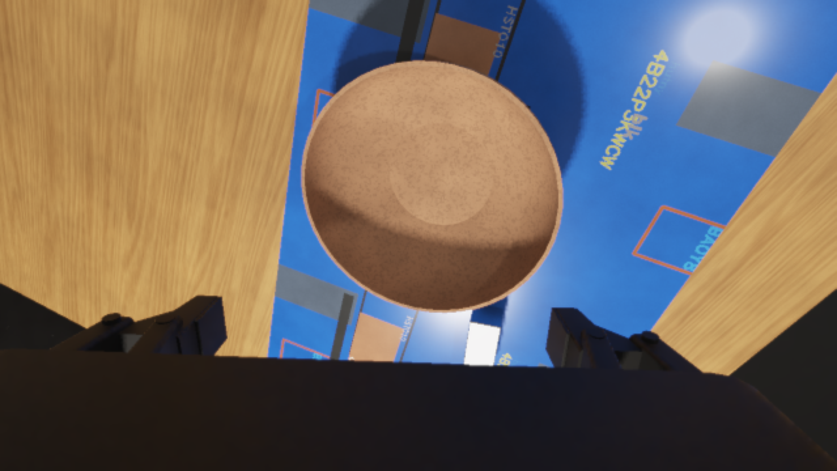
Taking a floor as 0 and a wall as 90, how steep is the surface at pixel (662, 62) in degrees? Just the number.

0

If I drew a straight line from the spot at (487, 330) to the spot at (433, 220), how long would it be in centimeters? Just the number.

9.7

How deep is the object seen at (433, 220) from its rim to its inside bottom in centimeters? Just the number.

5.3

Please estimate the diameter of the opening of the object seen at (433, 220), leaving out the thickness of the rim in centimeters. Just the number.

16.2

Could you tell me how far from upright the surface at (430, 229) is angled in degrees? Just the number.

65

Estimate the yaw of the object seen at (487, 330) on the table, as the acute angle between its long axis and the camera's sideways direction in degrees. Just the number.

87

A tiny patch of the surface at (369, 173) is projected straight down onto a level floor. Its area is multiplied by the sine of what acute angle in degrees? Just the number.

61

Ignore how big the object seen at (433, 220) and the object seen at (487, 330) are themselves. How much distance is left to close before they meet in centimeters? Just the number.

3.6

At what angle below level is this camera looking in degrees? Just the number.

60

